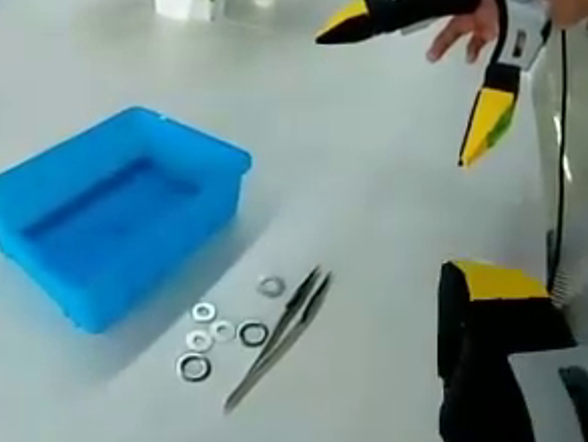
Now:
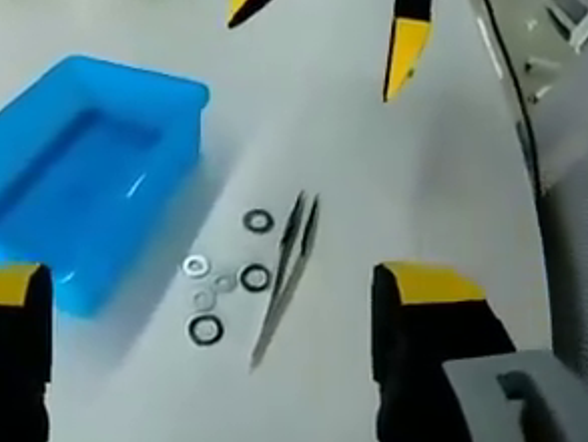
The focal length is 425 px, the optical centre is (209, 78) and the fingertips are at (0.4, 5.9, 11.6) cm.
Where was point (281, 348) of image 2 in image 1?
[259, 398]
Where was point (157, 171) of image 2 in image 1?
[190, 222]
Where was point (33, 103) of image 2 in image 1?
[94, 141]
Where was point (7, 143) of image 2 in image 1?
[63, 171]
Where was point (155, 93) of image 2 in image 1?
[203, 153]
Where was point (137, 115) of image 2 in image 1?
[184, 170]
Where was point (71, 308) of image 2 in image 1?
[84, 323]
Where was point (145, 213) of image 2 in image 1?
[170, 257]
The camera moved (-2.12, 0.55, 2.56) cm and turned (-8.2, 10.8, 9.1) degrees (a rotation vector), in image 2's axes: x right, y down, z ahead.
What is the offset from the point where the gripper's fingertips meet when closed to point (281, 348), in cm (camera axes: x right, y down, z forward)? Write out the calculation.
Match in image 1: (259, 398)
Lens distortion: too large to triangulate
Depth by eye ≈ 18.0 cm
Right of the camera ≈ 3.6 cm
Down from the camera ≈ 13.6 cm
Offset = (right, down, depth) − fingertips = (3.6, 13.6, 18.0) − (0.4, 5.9, 11.6) = (3.2, 7.7, 6.4) cm
Between the fingers? no
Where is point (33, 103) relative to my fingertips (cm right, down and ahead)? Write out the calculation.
Match in image 1: (94, 141)
Lens distortion: too large to triangulate
Depth by eye ≈ 28.5 cm
Right of the camera ≈ -12.6 cm
Down from the camera ≈ 1.8 cm
Offset = (right, down, depth) − fingertips = (-12.6, 1.8, 28.5) − (0.4, 5.9, 11.6) = (-13.0, -4.1, 16.9) cm
Between the fingers? no
